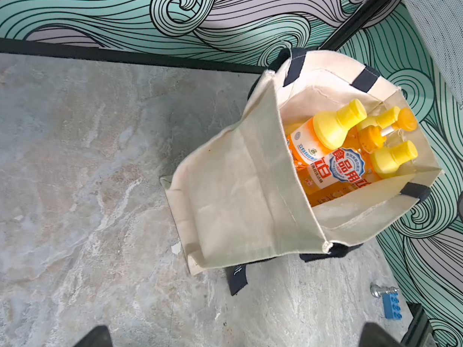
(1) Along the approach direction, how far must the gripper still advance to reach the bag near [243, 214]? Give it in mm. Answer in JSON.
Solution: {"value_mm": 168}
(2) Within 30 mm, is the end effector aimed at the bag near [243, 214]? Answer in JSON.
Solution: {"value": false}
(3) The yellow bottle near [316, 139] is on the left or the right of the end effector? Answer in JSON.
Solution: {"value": "right"}
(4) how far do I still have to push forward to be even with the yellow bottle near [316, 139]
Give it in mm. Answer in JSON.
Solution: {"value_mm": 281}
